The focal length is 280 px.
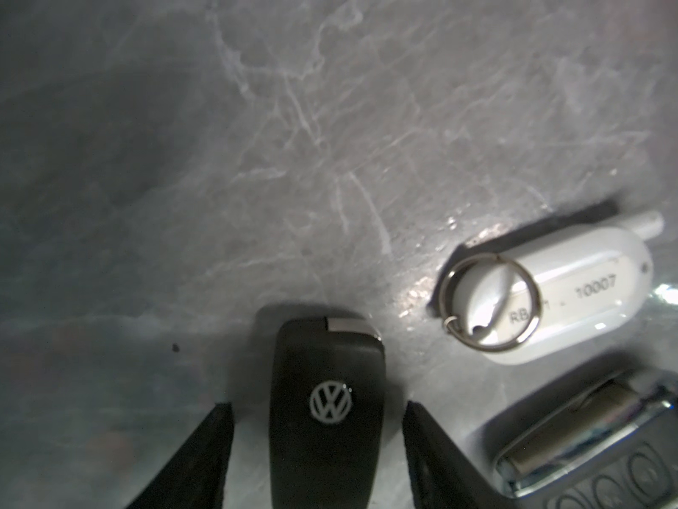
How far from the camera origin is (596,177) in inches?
3.58

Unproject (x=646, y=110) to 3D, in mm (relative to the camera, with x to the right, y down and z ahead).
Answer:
(89, -39, 88)

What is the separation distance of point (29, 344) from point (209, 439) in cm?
7.0

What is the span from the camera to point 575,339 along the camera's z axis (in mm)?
87

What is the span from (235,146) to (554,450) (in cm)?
13.1

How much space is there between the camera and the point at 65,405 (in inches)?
3.59

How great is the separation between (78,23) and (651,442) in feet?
0.643

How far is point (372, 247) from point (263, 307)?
39 millimetres

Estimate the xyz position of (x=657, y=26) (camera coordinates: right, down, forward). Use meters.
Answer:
(0.088, -0.059, 0.084)

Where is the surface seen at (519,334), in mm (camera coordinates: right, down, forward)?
(51, 21, 83)

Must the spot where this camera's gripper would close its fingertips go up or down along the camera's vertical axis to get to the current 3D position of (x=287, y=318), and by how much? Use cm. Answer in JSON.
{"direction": "up", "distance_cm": 3.2}

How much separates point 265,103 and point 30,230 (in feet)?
0.261

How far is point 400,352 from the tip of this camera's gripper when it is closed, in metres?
0.033

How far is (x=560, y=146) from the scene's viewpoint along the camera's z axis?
88mm

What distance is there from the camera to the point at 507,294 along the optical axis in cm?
8.2

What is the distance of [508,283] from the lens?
0.082 m

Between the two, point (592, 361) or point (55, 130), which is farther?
point (592, 361)

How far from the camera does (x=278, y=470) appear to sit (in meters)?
0.083

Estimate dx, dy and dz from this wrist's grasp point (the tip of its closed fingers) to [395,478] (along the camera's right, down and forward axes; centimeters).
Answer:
(2.6, 2.6, 1.0)

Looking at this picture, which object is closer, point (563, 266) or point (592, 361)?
point (563, 266)

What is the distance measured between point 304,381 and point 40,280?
0.287 feet

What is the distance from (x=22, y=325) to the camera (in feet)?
0.280

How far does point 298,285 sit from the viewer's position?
0.090 metres

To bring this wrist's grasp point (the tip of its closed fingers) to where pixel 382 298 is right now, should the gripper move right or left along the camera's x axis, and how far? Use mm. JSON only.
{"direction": "right", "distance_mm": 19}
